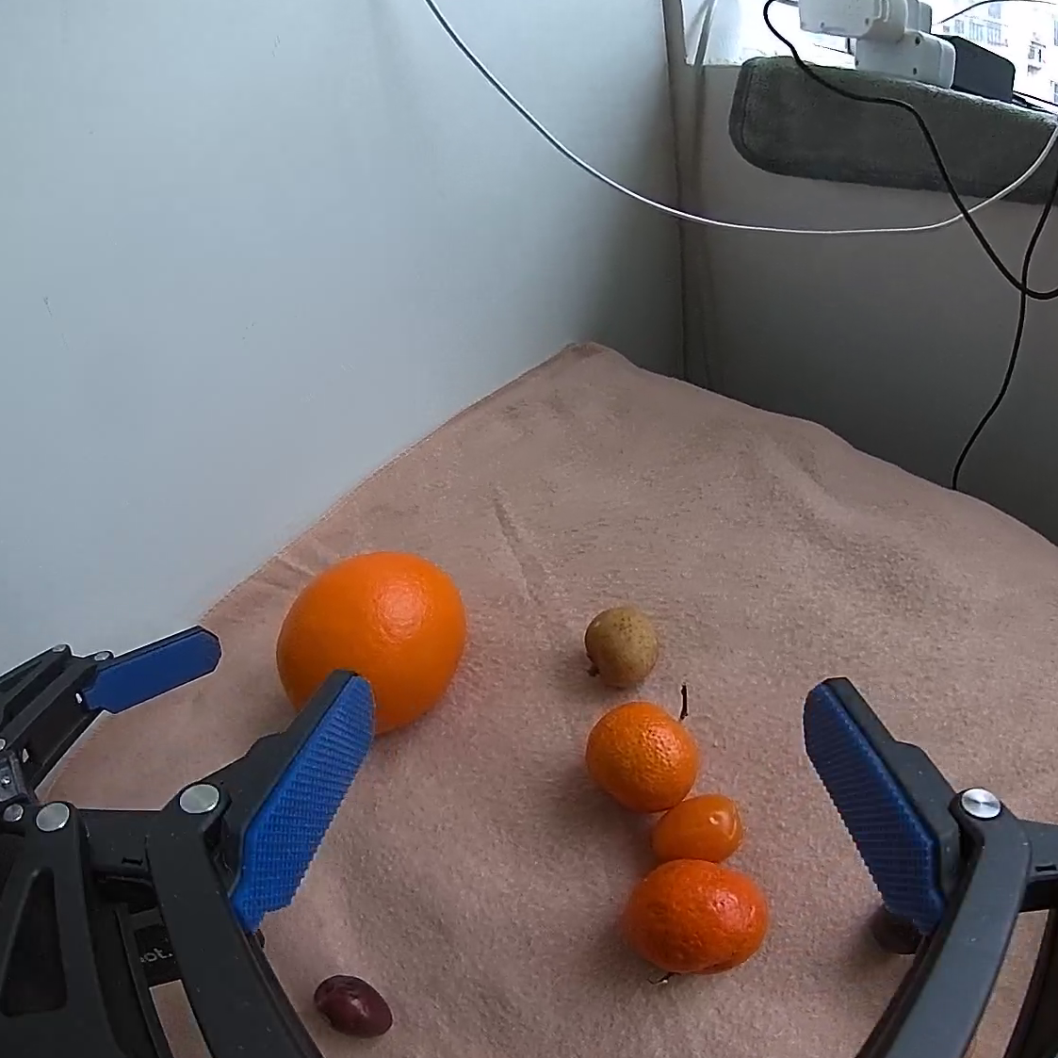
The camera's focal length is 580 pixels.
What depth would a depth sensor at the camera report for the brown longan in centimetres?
Roughly 20.1 cm from the viewpoint.
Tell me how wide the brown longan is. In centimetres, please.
Something like 2.6 cm.
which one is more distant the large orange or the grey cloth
Looks like the grey cloth.
